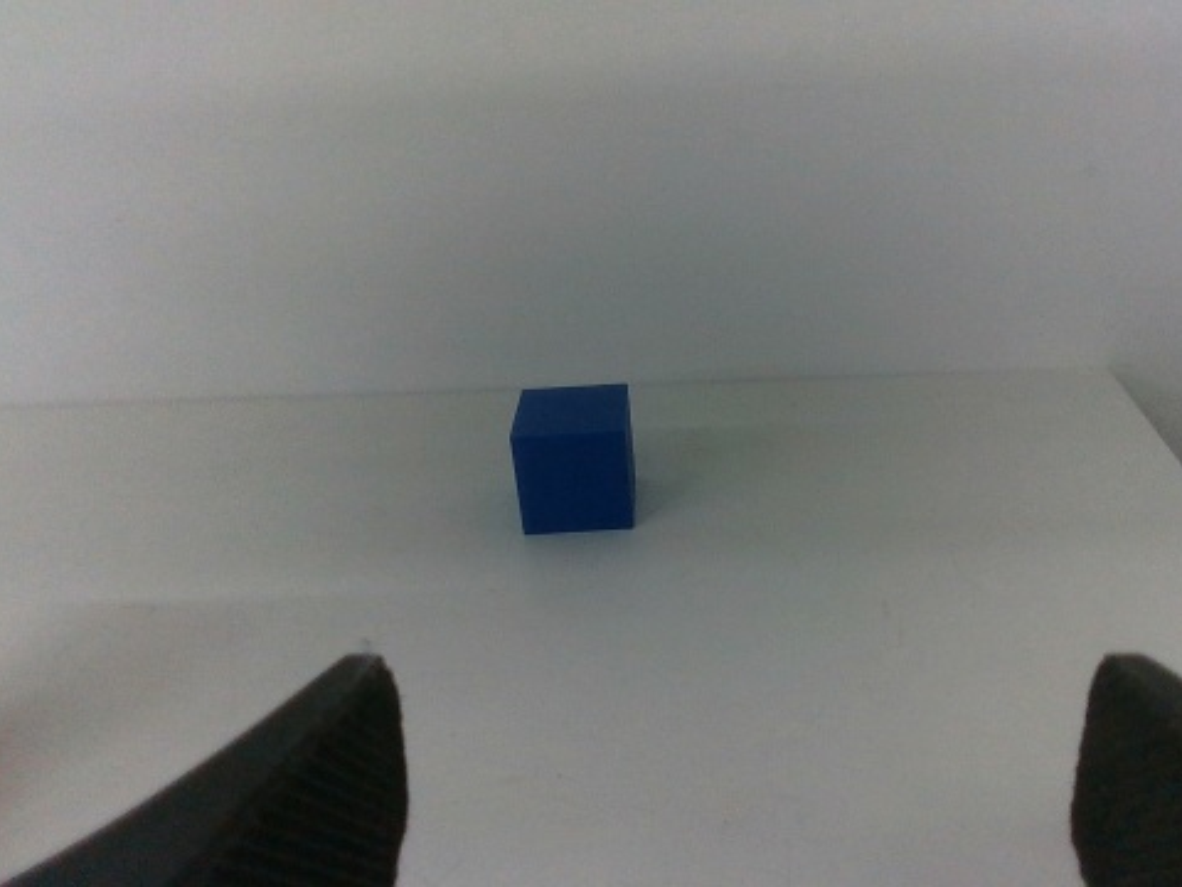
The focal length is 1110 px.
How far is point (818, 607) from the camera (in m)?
0.45
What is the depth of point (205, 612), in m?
0.46
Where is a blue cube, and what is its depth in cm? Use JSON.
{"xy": [572, 459], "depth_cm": 49.0}
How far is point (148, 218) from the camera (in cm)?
63.4
